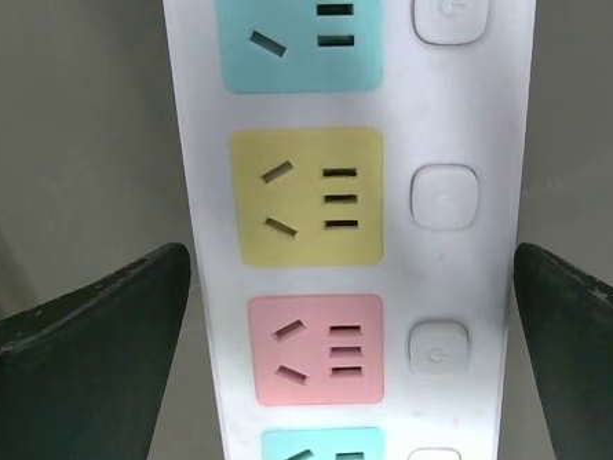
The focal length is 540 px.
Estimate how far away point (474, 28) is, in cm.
10.8
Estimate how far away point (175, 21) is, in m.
0.106
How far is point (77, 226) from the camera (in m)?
0.159
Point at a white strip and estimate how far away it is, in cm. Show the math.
Position in the image: (470, 94)
Edge pixels: (186, 176), (521, 176)
Size in the image = 521 − 186 = 335 px
Actual size ≈ 7.3 cm
Depth = focal length × actual size ÷ size in the image = 540 × 7.3 ÷ 335 = 11.8 cm
